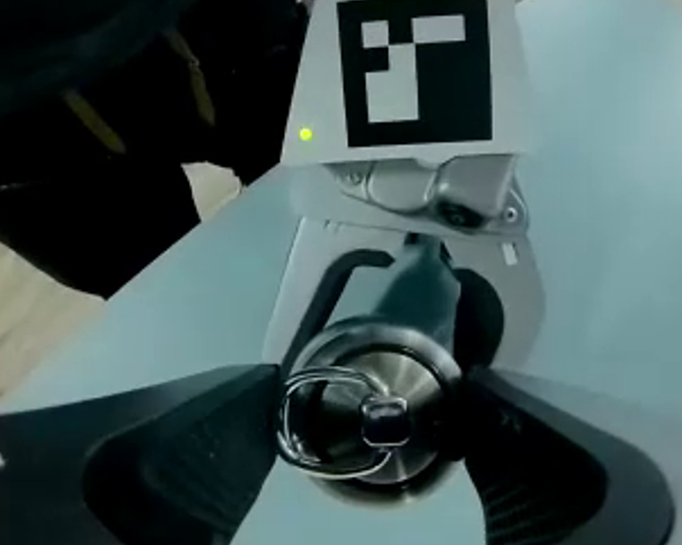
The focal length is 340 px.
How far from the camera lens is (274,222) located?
0.845 feet

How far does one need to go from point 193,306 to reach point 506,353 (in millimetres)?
208

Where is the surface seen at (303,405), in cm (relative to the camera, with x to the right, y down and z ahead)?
(-1.1, 3.8, 9.8)

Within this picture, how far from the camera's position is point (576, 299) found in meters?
0.232

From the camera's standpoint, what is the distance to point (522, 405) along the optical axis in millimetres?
66

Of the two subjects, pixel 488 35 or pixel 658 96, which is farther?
pixel 658 96

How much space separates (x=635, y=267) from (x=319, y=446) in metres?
0.295

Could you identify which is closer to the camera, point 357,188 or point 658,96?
point 357,188

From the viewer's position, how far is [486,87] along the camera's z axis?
90 mm

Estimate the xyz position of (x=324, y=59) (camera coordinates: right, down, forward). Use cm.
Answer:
(-0.7, -7.0, 9.9)

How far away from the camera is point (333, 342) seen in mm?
112

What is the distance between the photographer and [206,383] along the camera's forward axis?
3.13 inches

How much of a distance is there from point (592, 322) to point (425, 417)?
0.677 ft

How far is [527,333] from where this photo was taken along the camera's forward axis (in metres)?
0.135

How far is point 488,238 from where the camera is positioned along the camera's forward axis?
0.129m

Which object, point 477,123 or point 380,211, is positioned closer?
point 477,123

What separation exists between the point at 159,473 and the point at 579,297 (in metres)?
0.279
